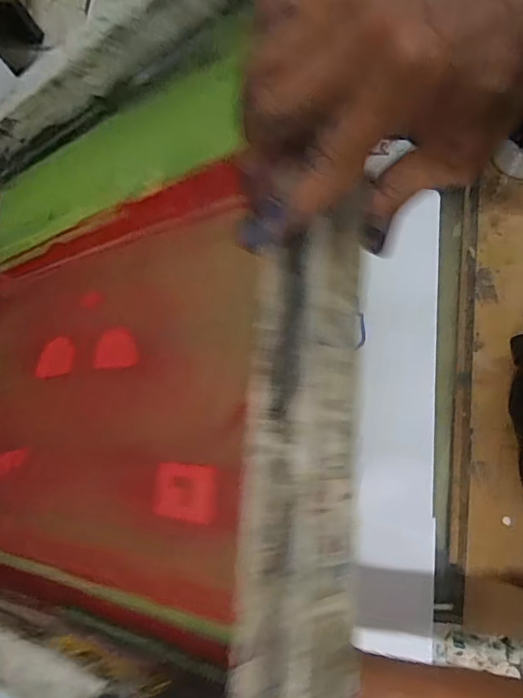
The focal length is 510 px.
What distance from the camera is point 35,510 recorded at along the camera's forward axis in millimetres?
400

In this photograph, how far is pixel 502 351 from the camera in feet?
1.706

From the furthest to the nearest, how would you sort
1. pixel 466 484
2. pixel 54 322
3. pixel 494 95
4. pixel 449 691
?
1. pixel 466 484
2. pixel 54 322
3. pixel 449 691
4. pixel 494 95

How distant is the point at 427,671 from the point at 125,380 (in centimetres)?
31.7

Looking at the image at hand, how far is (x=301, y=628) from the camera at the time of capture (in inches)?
7.05

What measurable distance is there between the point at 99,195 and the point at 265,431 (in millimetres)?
303

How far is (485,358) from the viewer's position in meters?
0.523

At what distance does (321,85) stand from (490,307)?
0.408 meters

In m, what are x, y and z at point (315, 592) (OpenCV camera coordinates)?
(0.021, 0.093, 0.186)

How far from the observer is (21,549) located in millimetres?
403

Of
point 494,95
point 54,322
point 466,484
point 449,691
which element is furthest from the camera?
point 466,484

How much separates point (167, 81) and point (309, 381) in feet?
0.940

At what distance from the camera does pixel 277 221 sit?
206mm

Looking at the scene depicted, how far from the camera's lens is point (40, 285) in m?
0.471

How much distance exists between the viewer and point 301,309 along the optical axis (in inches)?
8.08

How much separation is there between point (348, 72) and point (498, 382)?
41.0 cm

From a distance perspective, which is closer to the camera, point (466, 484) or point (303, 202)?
point (303, 202)

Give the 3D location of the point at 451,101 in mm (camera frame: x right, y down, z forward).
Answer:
(74, -93, 195)

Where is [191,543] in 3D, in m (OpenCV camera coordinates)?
(-0.035, 0.108, 0.280)

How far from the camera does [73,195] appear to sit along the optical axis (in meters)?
0.465

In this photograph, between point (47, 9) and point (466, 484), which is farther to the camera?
point (47, 9)

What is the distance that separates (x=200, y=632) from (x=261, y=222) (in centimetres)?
20.8
